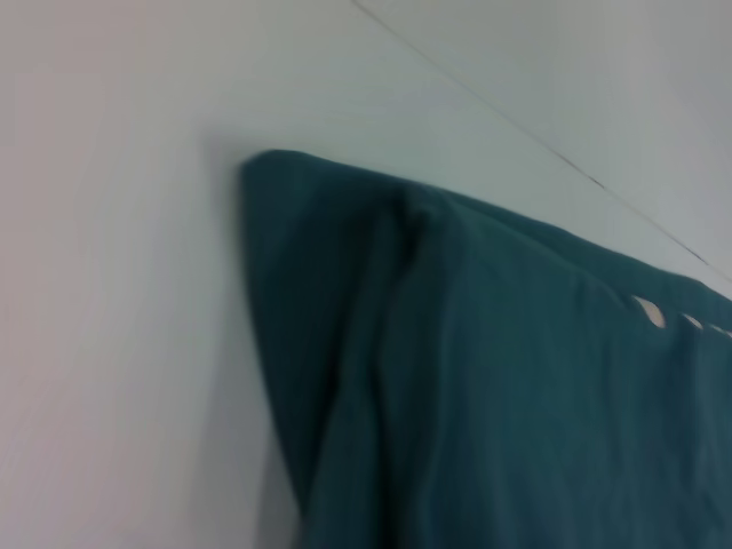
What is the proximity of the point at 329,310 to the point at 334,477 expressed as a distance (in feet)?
0.168

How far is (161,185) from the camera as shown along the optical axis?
0.637 feet

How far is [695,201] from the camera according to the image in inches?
19.50

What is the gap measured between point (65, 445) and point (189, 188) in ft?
0.264

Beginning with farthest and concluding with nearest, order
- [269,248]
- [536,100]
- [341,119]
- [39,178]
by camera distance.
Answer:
[536,100] > [341,119] > [269,248] > [39,178]

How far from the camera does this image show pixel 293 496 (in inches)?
7.19

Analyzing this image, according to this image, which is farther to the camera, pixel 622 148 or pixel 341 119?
pixel 622 148

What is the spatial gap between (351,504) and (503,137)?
214 mm

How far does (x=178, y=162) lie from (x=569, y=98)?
0.944ft

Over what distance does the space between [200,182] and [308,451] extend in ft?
0.272

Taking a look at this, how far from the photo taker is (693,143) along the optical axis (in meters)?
0.549

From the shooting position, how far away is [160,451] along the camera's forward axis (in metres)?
0.164

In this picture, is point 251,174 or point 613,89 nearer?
point 251,174

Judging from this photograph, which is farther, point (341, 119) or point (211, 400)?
point (341, 119)

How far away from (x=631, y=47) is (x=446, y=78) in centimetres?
28.7

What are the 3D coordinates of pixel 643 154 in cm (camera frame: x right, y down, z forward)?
(18.7, -8.1, 46.2)

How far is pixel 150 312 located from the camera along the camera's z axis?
17.6cm

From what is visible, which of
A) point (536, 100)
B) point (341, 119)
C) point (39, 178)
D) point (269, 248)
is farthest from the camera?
point (536, 100)

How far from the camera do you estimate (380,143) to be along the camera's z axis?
0.887 ft

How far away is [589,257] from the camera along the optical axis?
34.1 cm

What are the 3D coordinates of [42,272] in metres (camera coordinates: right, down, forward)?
(-0.073, -0.001, 0.162)

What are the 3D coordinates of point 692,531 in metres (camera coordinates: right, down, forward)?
(0.143, 0.108, 0.301)

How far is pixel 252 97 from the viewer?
0.232 metres
